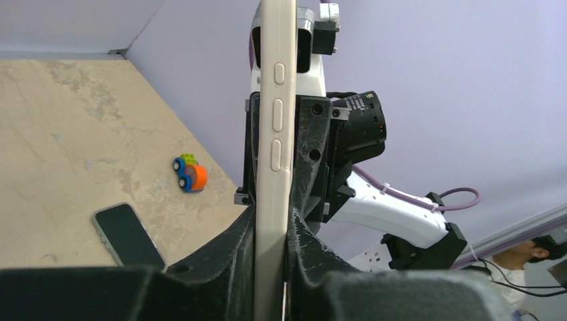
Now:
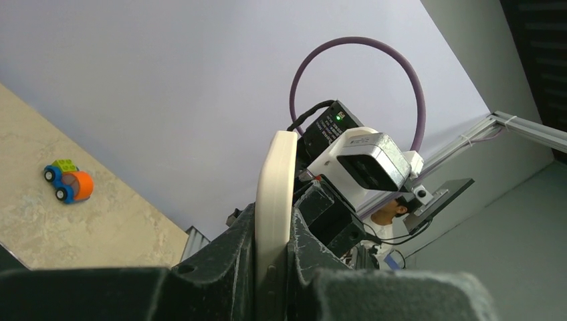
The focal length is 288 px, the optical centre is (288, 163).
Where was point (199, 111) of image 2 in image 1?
hidden
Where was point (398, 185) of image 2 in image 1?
moved
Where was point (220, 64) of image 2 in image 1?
[330, 71]
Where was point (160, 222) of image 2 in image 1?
hidden
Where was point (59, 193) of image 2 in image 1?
[181, 182]
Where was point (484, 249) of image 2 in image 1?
out of view
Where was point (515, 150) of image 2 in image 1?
out of view
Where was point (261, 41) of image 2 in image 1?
[374, 46]
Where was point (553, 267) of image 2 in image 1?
out of view
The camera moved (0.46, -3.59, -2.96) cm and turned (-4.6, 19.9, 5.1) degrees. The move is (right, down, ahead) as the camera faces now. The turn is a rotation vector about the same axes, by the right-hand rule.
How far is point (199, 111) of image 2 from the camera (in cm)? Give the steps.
In image 1: hidden, so can't triangulate
Estimated depth ≈ 76.0 cm
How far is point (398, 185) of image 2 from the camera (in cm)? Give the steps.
In image 1: it moved, so can't triangulate
Estimated depth ≈ 20.7 cm
